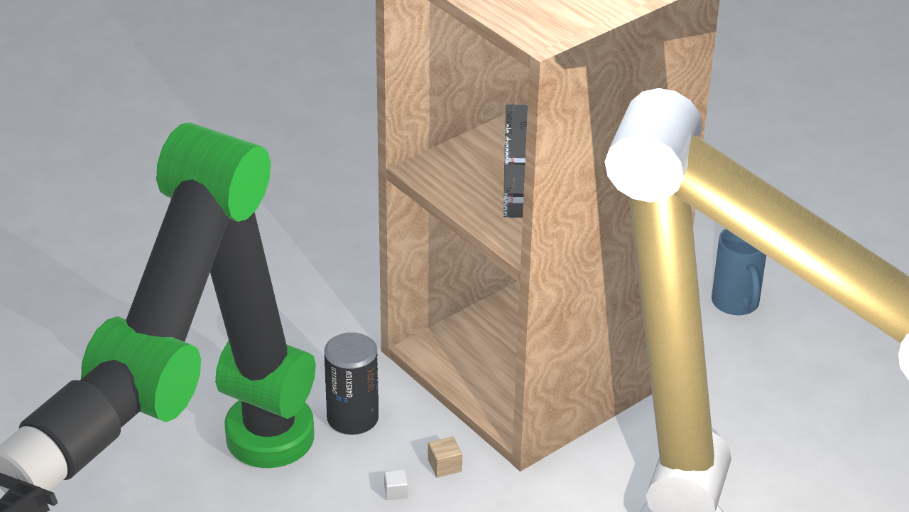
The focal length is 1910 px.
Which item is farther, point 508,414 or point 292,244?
point 292,244

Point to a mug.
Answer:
(737,275)

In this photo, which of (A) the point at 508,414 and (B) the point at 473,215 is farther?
(A) the point at 508,414

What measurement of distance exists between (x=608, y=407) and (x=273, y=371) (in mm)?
441

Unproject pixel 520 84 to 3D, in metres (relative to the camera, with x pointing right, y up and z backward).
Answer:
(0.084, 0.217, -2.418)

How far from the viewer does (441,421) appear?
2436mm

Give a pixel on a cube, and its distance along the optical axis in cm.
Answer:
[395,485], 231.3 cm

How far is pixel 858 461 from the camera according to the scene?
239.0 cm

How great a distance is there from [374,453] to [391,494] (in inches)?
3.35

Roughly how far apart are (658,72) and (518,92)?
32.7 cm

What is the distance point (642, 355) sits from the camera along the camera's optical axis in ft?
7.93

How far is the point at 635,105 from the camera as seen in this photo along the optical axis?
1.95m

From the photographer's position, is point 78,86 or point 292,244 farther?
point 78,86

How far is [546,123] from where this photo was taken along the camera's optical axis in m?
2.05

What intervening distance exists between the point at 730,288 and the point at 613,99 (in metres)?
0.56

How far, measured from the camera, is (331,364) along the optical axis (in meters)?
2.35

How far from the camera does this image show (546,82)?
201.0 cm

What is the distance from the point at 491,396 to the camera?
245.0 centimetres

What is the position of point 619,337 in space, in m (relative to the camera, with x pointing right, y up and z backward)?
(0.204, -0.101, -2.359)
